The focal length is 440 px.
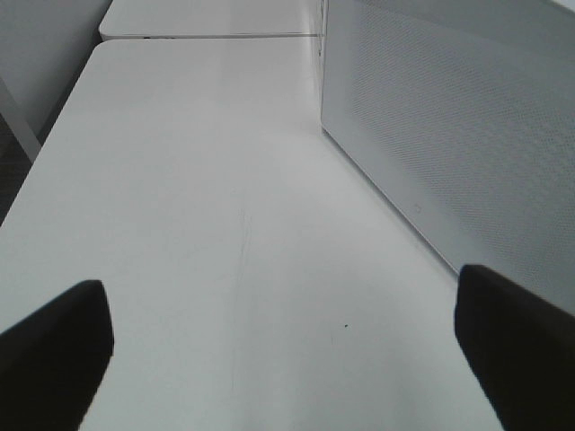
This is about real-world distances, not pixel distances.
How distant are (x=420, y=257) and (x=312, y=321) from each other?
0.116m

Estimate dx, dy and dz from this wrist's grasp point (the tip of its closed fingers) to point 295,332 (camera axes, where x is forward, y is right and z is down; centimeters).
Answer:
(23.6, 0.8, 7.8)

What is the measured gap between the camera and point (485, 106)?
0.972ft

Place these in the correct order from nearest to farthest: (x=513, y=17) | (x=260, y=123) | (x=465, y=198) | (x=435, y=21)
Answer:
(x=513, y=17)
(x=435, y=21)
(x=465, y=198)
(x=260, y=123)

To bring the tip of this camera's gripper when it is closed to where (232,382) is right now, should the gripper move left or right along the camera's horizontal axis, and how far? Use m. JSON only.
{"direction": "left", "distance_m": 0.040}

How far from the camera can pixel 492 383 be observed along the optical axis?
10.6 cm

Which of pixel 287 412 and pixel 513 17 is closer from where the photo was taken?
pixel 513 17

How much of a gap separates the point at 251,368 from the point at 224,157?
0.786 feet

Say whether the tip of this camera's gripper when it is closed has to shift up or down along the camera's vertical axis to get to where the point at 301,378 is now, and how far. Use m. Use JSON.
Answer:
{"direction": "down", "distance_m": 0.104}

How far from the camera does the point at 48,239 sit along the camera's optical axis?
1.402 feet

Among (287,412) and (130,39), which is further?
(130,39)

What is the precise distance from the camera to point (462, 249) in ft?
1.231

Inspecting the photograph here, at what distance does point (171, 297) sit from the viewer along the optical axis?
381 mm

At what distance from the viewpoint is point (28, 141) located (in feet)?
1.937

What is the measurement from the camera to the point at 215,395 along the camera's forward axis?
32.5 cm

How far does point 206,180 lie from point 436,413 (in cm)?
30.0

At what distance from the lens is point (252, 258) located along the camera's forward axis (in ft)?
1.331

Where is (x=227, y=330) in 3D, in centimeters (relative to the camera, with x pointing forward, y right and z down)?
(35.9, -4.7, 10.9)

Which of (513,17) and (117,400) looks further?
(117,400)

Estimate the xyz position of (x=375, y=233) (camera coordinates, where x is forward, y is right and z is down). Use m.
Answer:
(0.419, 0.084, 0.036)

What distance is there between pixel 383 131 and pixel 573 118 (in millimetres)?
183

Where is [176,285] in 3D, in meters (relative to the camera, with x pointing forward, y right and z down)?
(0.388, -0.095, 0.079)

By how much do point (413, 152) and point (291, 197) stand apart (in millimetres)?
131

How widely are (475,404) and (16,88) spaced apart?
583mm

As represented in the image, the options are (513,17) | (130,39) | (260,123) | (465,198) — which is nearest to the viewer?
(513,17)

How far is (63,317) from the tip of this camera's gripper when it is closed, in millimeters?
54

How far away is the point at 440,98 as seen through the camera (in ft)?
1.089
